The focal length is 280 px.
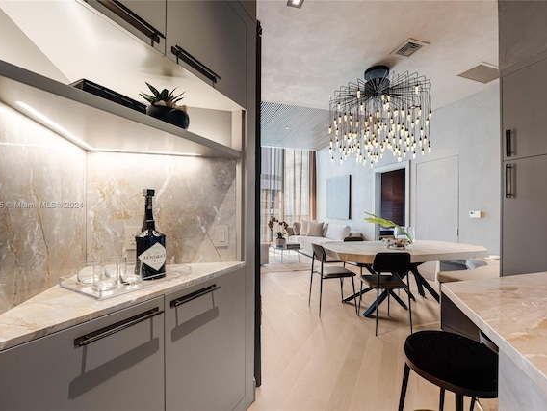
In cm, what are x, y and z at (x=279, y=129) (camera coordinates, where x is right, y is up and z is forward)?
(14, 172, 632)

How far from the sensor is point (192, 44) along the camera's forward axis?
3.98 feet

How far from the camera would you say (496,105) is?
385cm

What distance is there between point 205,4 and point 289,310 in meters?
3.07

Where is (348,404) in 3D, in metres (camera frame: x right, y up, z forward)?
(0.47, -1.25, 1.76)

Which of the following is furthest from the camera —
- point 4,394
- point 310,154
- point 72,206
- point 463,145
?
point 310,154

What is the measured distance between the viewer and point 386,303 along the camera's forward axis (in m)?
3.58

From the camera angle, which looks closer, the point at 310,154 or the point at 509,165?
the point at 509,165

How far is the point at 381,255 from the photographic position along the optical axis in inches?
111

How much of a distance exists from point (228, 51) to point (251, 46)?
0.27m

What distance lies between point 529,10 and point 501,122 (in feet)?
2.47

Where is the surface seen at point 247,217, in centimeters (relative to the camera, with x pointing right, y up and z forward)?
(-15, -7, 163)

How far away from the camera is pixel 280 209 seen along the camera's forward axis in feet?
29.0

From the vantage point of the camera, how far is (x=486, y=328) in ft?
2.38

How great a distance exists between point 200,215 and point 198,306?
50 cm

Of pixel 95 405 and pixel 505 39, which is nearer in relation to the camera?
pixel 95 405

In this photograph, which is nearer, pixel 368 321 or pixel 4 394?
pixel 4 394

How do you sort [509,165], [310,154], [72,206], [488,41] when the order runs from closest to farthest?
[72,206], [509,165], [488,41], [310,154]

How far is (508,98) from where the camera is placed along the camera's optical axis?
2151mm

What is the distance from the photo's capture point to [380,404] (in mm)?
1757

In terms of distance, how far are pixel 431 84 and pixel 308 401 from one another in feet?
13.4

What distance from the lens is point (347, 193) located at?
7.10 meters

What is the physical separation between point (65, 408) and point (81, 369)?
0.10 metres
